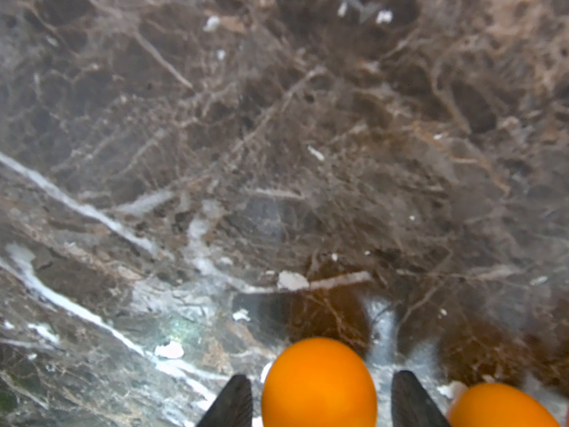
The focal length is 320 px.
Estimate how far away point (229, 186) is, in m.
0.090
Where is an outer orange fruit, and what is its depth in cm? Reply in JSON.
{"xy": [318, 401], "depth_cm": 8.0}
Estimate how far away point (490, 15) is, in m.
0.066
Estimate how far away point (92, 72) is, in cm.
8.4
